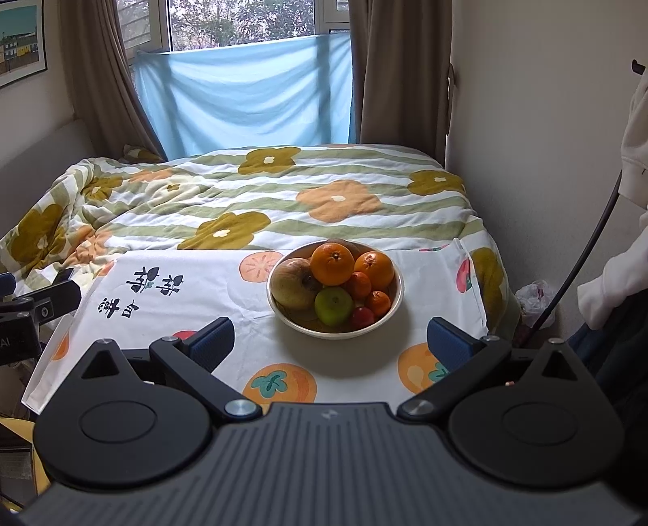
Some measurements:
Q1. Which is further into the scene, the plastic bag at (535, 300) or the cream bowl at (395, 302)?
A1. The plastic bag.

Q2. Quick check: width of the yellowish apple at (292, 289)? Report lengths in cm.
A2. 5.9 centimeters.

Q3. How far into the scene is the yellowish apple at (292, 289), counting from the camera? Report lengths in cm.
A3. 39.3 centimeters.

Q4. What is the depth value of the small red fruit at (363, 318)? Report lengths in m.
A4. 0.387 meters.

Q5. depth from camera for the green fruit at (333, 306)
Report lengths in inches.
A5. 15.3 inches.

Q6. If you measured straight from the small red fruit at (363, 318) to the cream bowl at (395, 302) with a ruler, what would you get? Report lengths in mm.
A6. 55 millimeters.

